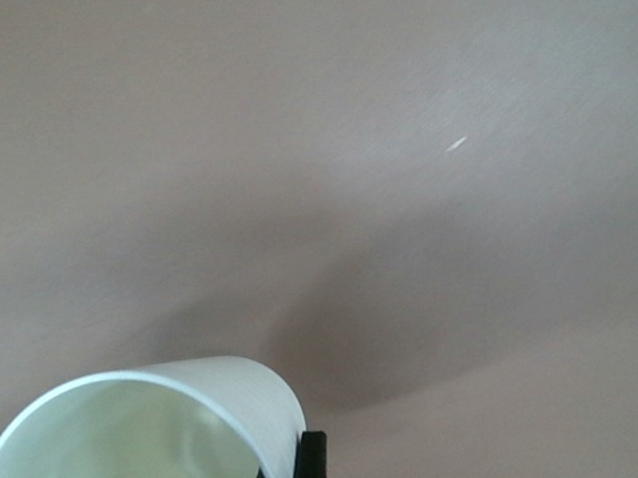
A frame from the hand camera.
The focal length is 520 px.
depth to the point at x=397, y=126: 225 mm
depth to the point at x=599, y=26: 215 mm
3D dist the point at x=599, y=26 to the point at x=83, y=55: 220 mm
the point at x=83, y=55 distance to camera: 232 mm
